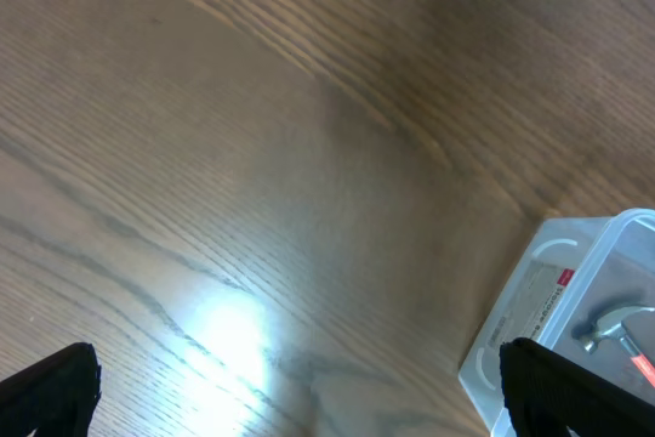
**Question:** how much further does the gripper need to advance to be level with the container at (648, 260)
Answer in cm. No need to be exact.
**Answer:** 21 cm.

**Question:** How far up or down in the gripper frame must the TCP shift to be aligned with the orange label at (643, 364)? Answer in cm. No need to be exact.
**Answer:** 19 cm down.

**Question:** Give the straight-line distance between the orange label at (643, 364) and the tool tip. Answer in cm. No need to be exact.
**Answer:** 38 cm.

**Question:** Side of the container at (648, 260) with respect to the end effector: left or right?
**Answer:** Right.

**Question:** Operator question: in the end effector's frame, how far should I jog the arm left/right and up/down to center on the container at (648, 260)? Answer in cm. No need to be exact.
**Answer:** 28 cm right / 10 cm down.

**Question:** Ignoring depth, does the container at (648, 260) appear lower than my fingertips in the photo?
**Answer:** No.

